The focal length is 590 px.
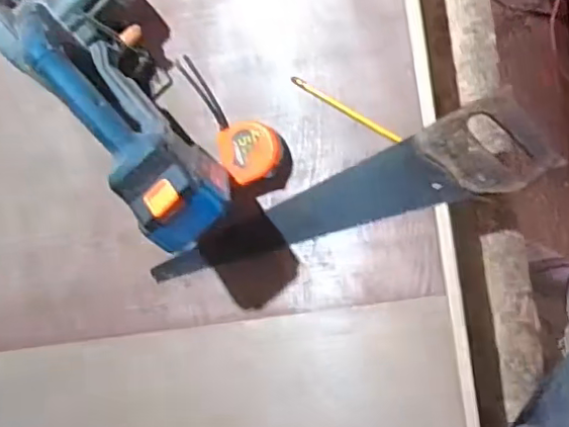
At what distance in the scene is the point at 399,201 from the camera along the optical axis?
0.67 meters

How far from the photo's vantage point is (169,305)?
732mm

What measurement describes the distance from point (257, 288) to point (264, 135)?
178 mm

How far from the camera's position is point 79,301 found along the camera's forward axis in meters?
0.79

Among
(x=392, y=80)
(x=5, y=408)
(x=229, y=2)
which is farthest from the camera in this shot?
(x=5, y=408)

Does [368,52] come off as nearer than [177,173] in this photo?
No

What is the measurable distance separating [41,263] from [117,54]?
0.944 ft

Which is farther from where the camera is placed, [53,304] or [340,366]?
[53,304]

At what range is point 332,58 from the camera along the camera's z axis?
0.70 meters

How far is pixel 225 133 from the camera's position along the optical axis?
708 mm

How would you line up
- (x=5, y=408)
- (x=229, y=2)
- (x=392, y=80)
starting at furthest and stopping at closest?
(x=5, y=408) → (x=229, y=2) → (x=392, y=80)

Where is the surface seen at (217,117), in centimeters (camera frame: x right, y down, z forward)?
(-7.7, -11.4, 73.8)

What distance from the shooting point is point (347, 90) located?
0.69m

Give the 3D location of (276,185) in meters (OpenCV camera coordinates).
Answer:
(-0.007, -0.034, 0.741)

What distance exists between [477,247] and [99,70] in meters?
0.48

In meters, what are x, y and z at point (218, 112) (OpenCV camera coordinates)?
(-0.075, -0.120, 0.738)

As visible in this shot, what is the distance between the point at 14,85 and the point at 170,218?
34.9 centimetres

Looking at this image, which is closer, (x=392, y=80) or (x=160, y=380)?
(x=392, y=80)

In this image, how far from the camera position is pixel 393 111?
0.67 meters

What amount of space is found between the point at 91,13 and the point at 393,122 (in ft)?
1.13

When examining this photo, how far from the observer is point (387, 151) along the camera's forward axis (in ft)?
2.19

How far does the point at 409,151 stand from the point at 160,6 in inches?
13.99

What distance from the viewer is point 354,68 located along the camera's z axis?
2.264 feet
